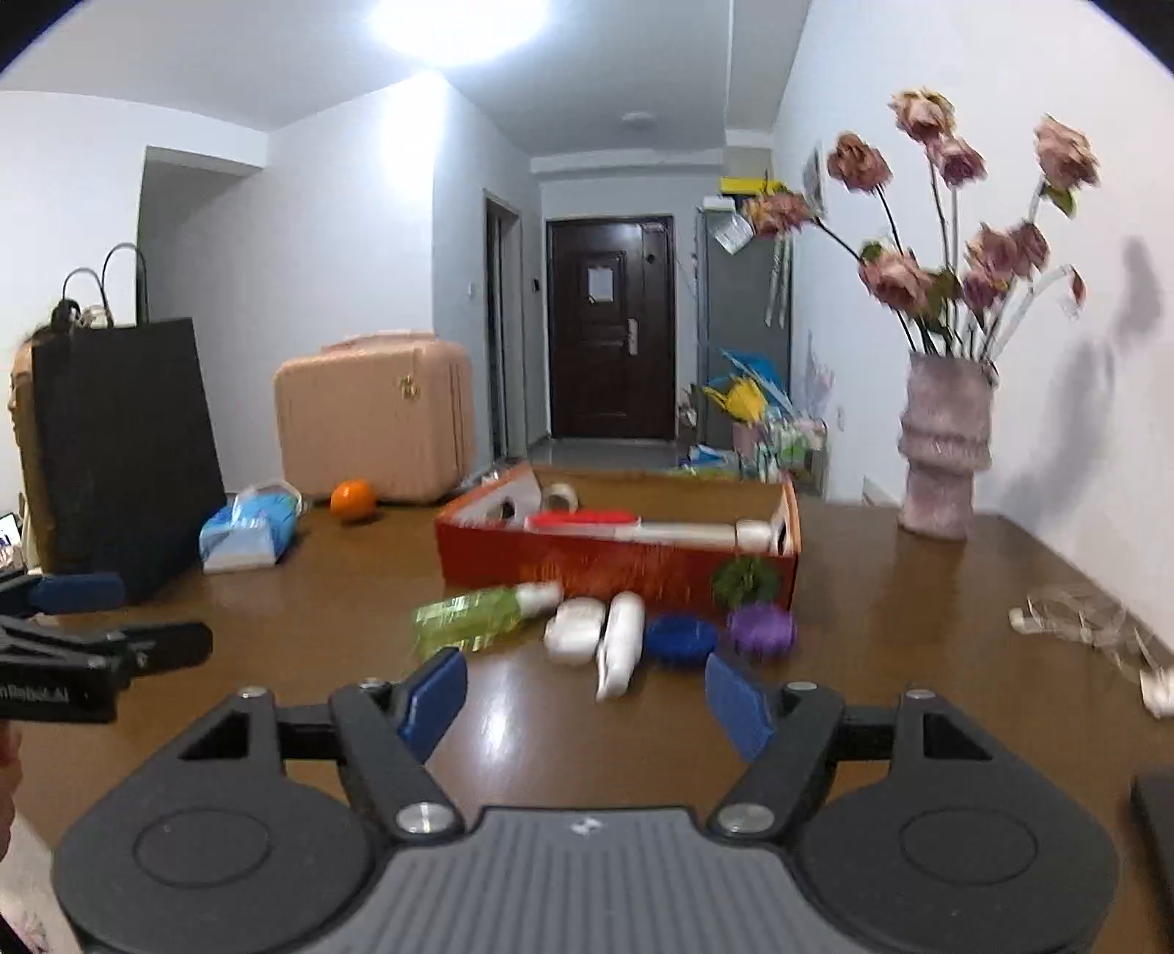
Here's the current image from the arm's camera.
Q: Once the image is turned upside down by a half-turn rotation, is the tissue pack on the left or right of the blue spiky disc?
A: right
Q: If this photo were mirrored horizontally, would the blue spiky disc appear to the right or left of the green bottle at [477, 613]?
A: left
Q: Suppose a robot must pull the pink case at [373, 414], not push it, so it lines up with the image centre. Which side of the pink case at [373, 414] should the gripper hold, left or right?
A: right
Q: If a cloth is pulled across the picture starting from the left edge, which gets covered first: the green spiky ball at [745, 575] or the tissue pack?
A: the tissue pack
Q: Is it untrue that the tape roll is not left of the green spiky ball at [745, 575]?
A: yes
